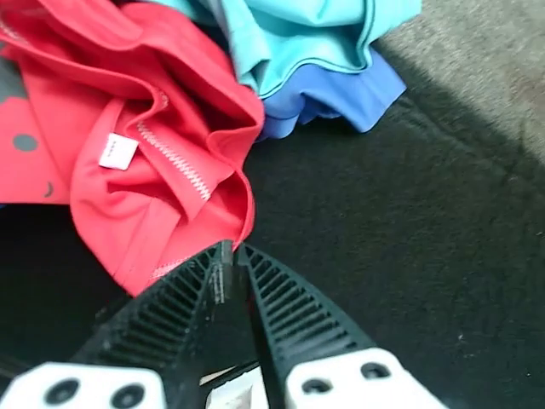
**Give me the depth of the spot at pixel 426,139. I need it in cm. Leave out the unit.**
26

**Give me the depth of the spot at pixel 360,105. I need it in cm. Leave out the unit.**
24

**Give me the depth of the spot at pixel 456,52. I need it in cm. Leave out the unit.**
25

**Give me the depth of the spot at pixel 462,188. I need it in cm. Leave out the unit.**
26

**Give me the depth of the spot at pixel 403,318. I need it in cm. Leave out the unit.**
28

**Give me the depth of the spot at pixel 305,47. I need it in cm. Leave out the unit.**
22

